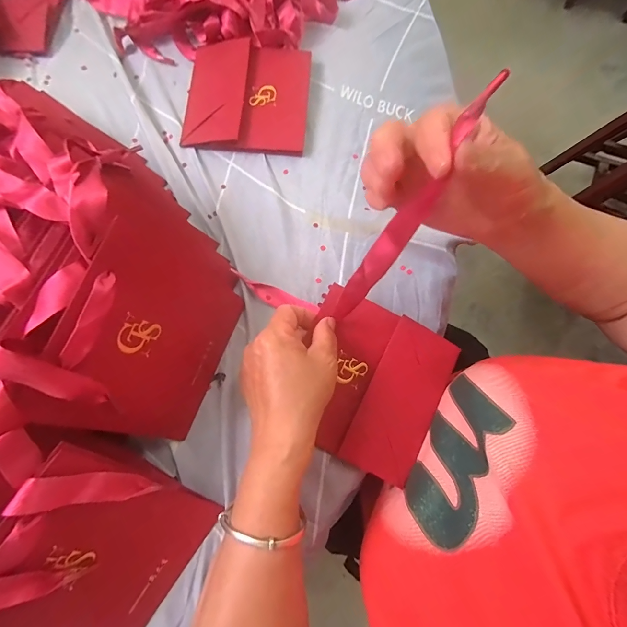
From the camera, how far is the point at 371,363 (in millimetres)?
310

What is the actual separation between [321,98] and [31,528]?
47.3 cm

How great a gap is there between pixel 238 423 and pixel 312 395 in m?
0.098

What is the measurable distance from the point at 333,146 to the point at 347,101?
2.67 inches

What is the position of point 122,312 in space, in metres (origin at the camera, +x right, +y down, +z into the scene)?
(-0.132, 0.000, 0.231)

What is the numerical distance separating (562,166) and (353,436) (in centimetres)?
153.9

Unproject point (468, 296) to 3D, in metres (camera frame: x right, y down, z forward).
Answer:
(0.627, -0.067, 1.350)

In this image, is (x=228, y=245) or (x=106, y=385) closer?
(x=106, y=385)

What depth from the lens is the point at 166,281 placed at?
10.25 inches

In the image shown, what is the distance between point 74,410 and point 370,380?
0.737ft

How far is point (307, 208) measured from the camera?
36.5 cm

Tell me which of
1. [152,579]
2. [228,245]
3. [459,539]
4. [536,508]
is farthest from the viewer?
[228,245]

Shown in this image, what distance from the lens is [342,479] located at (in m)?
0.288

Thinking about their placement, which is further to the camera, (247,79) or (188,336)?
(247,79)

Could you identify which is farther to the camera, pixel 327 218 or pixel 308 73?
pixel 308 73

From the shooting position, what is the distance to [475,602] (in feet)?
0.629

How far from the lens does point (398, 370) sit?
1.011 ft

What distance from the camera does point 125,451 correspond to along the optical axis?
265 millimetres

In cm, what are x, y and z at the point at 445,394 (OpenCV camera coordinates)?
(11.9, 7.3, 30.2)

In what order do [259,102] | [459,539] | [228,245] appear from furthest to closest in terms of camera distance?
[259,102]
[228,245]
[459,539]

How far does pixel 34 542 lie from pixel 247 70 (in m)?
0.473

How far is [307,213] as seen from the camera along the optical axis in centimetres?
36.4

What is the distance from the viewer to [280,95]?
0.390 meters
